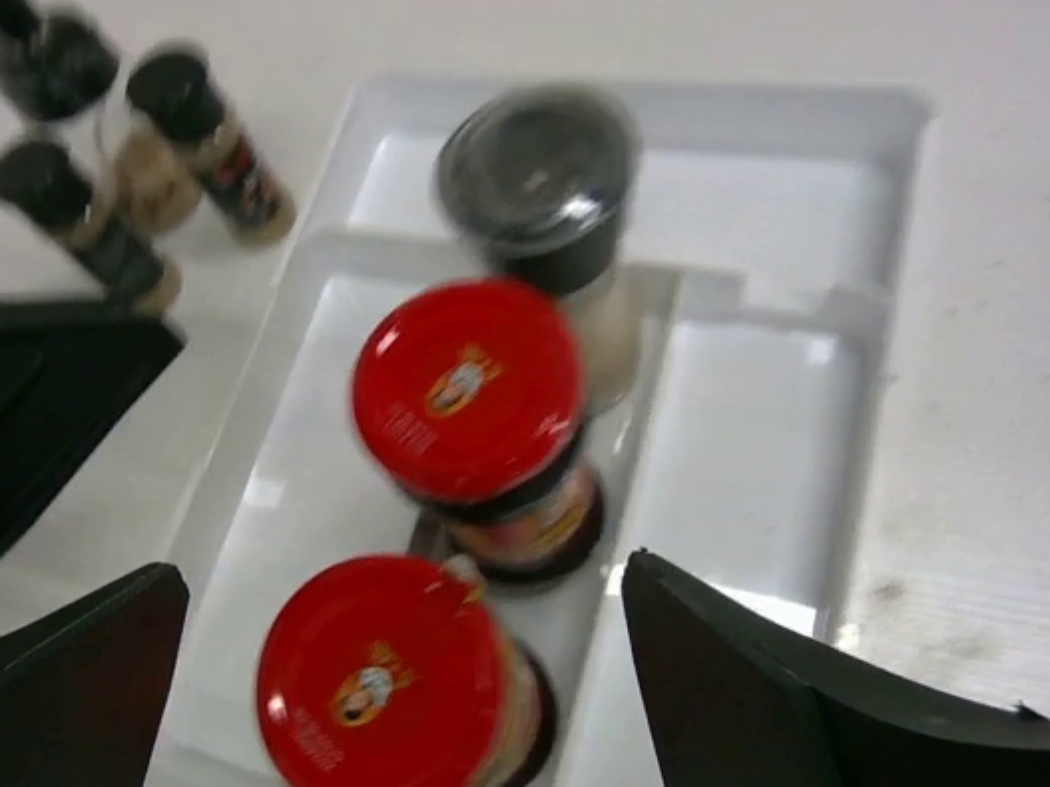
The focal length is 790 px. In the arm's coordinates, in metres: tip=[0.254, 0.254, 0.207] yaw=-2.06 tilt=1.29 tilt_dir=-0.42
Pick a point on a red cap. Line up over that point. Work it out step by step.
Red cap: at (381, 678)
Spot straight below the gripper: (458, 626)
Offset right in the image: about -0.019 m
Offset up in the image: about -0.010 m
Image right, in the arm's axes = (cos(yaw), sin(yaw)) = (cos(-2.06), sin(-2.06)) = (-0.470, -0.883)
Image up, in the arm's axes = (-sin(yaw), cos(yaw)) = (0.883, -0.470)
Move = offset right * image right + offset up * image up = -0.019 * (-0.470, -0.883) + (-0.010) * (0.883, -0.470) = (0.000, 0.021) m
Goal = tip + move = (0.254, 0.254) + (0.000, 0.021) = (0.254, 0.275) m
Distance to move = sqrt(0.000^2 + 0.021^2) = 0.021 m
Already lined up (within 0.02 m)? 0.021 >= 0.02, so no
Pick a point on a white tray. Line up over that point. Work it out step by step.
White tray: at (772, 190)
Spot straight below the gripper: (458, 626)
Offset right in the image: about 0.126 m
Offset up in the image: about 0.225 m
Image right, in the arm's axes = (cos(yaw), sin(yaw)) = (cos(-2.06), sin(-2.06)) = (-0.470, -0.883)
Image up, in the arm's axes = (-sin(yaw), cos(yaw)) = (0.883, -0.470)
Move = offset right * image right + offset up * image up = 0.126 * (-0.470, -0.883) + 0.225 * (0.883, -0.470) = (0.139, -0.217) m
Goal = tip + move = (0.254, 0.254) + (0.139, -0.217) = (0.393, 0.037) m
Distance to move = sqrt(0.139^2 + (-0.217)^2) = 0.258 m
Already lined up (within 0.02 m)? 0.258 >= 0.02, so no
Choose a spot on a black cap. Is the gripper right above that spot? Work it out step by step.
Black cap: at (170, 88)
Spot straight below the gripper: (458, 626)
Offset right in the image: about -0.131 m
Offset up in the image: about 0.257 m
Image right, in the arm's axes = (cos(yaw), sin(yaw)) = (cos(-2.06), sin(-2.06)) = (-0.470, -0.883)
Image up, in the arm's axes = (-sin(yaw), cos(yaw)) = (0.883, -0.470)
Move = offset right * image right + offset up * image up = -0.131 * (-0.470, -0.883) + 0.257 * (0.883, -0.470) = (0.289, -0.005) m
Goal = tip + move = (0.254, 0.254) + (0.289, -0.005) = (0.543, 0.249) m
Distance to move = sqrt(0.289^2 + (-0.005)^2) = 0.289 m
Lined up (within 0.02 m)? 0.289 >= 0.02, so no
